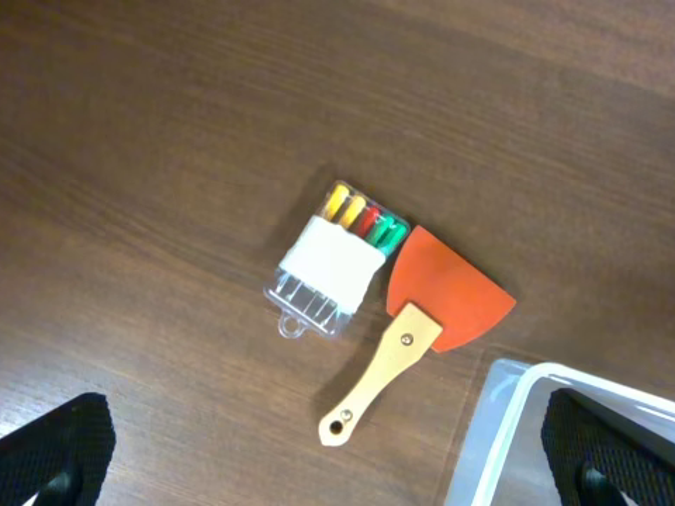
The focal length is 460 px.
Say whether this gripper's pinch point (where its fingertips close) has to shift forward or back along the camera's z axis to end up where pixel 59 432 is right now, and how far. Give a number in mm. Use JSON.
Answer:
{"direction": "back", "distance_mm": 18}

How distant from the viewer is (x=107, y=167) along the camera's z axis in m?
0.40

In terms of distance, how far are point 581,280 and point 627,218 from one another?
6.4cm

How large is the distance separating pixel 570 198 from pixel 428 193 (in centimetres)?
11.7

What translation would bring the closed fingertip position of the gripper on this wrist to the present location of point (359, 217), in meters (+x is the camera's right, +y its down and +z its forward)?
(0.020, -0.063, 0.277)

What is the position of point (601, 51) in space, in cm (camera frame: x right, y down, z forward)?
(22.4, -17.2, 38.8)

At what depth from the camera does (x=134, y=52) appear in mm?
405

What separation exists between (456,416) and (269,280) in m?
0.19

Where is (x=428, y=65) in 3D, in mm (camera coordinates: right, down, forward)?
(78, -161, 393)

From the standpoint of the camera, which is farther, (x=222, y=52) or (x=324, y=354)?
(x=222, y=52)

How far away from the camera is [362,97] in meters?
0.39

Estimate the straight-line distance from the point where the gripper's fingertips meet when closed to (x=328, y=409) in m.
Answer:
0.29

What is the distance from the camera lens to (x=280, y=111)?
15.54 inches

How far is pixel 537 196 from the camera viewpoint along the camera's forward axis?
380mm

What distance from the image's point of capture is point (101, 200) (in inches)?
15.54

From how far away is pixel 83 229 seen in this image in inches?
15.47

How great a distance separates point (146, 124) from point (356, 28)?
0.663 feet

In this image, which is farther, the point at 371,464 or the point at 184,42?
the point at 184,42

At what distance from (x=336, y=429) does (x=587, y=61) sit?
37.1 cm

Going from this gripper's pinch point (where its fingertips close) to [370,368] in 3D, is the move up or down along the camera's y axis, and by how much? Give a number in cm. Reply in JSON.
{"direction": "down", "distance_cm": 5.7}

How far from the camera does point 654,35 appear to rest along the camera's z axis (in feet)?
1.27

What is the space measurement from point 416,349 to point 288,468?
143 millimetres

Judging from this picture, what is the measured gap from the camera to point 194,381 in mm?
378

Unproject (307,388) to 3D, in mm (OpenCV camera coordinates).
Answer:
(-25, 111, 374)

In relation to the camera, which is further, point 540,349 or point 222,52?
point 222,52
